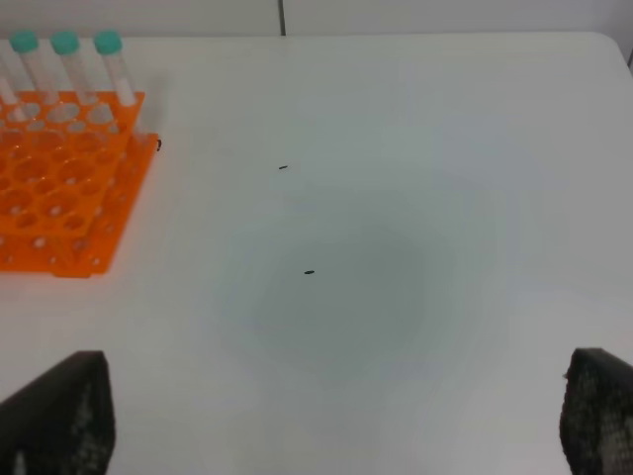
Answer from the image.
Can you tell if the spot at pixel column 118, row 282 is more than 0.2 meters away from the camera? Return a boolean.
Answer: True
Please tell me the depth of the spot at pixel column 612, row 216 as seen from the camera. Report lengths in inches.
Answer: About 19.9 inches.
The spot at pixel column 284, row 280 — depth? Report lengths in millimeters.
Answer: About 468 millimeters.
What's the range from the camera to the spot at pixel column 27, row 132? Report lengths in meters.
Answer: About 0.501 meters.
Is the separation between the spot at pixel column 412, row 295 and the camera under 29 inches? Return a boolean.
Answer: True
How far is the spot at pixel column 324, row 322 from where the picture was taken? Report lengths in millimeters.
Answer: About 442 millimeters.
